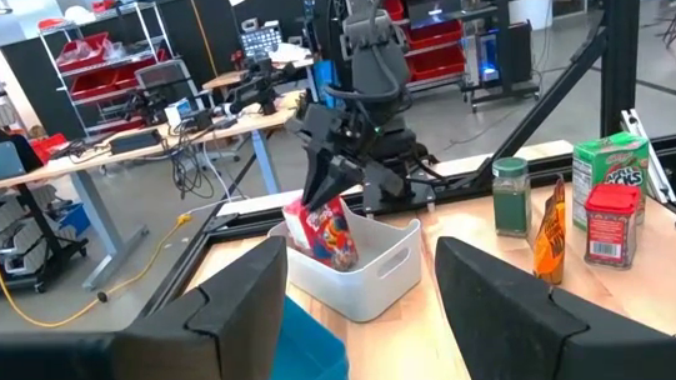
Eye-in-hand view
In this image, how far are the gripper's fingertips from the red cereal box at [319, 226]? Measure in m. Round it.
about 0.43 meters

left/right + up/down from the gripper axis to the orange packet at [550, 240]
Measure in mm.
right: 239 millimeters; down: 154 millimeters

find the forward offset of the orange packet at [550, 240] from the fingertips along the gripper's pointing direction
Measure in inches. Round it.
about 12 inches

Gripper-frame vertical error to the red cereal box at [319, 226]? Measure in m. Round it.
down: 0.18 meters

